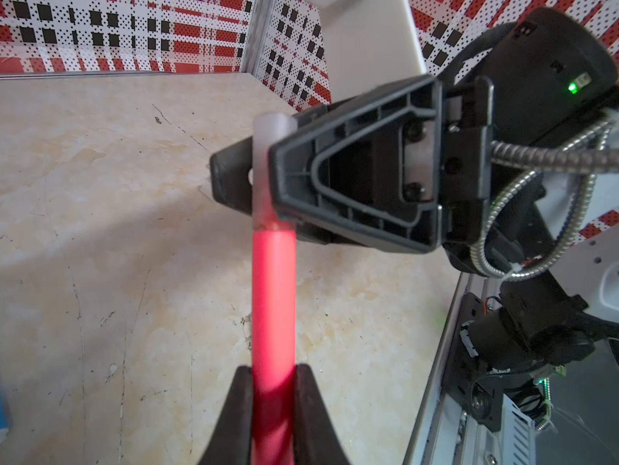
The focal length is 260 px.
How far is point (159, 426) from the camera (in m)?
0.21
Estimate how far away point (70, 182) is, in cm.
32.7
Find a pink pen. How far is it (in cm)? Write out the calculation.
Pixel: (273, 236)
Edges: (252, 290), (295, 290)
Apparent span = 295 - 252 = 43 px
Physical span ≈ 1.4 cm
Distance = focal length · physical span / apparent span = 260 · 1.4 / 43 = 8.5 cm
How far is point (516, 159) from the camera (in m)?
0.11
